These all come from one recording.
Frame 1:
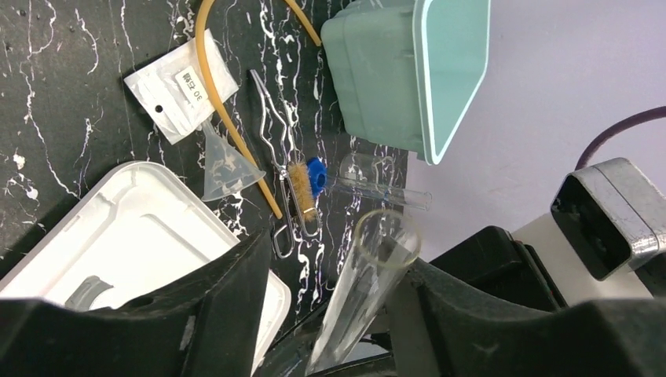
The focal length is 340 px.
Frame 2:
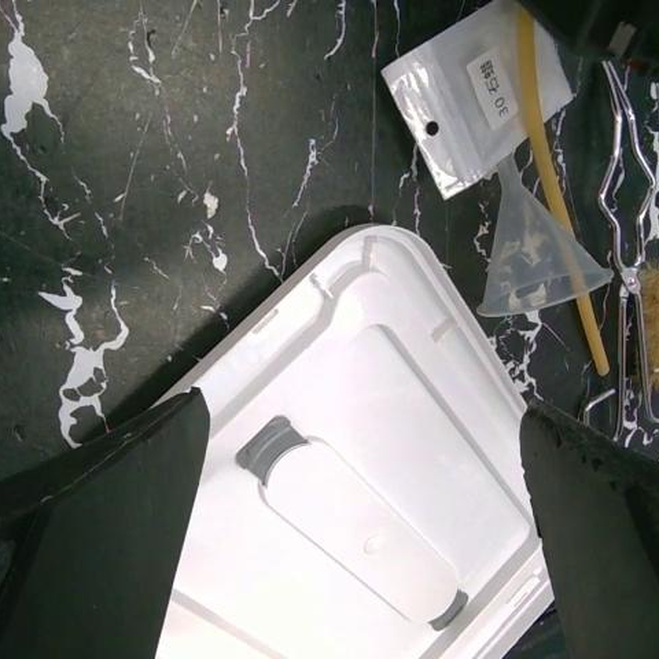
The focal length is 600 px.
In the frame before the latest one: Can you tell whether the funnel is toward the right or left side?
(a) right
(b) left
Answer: (b) left
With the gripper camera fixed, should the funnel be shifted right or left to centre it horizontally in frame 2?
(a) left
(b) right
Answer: (a) left
